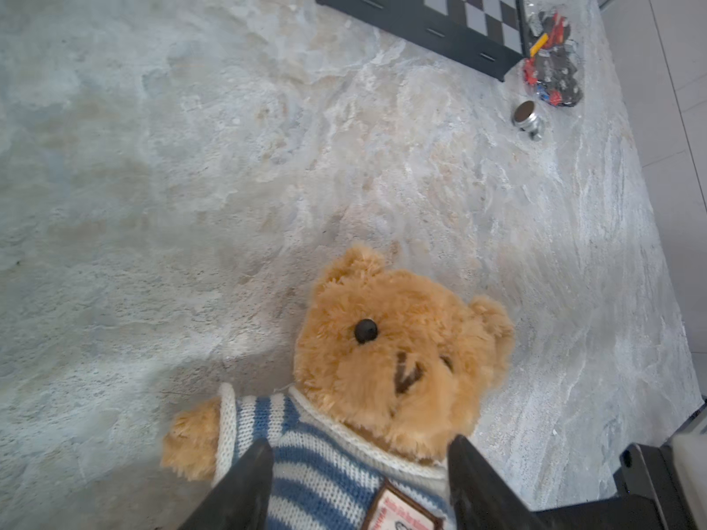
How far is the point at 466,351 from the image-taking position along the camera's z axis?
0.542 ft

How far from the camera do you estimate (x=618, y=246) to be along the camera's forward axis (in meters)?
0.445

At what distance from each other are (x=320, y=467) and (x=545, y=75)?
19.46 inches

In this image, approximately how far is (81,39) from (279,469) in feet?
0.902

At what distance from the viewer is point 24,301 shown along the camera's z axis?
0.165 meters

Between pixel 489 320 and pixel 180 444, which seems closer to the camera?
pixel 180 444

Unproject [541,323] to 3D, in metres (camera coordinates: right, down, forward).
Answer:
(0.221, 0.066, 0.340)

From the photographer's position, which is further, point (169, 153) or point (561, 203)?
point (561, 203)

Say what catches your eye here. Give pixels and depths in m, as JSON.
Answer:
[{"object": "small metal knob", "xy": [526, 116], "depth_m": 0.364}, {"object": "short sleeve", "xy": [251, 422], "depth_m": 0.155}]

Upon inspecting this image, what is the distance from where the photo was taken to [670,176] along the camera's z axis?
533 millimetres

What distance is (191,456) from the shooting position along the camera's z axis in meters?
0.149

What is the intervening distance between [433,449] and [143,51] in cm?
30.0

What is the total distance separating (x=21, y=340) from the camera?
6.34 inches

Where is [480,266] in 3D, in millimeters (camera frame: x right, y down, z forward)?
(135, 3, 314)

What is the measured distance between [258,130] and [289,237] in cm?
8.3

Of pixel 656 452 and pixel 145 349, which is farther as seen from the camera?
pixel 145 349

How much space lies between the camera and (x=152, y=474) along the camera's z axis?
0.172 metres

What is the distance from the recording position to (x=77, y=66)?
0.198 meters
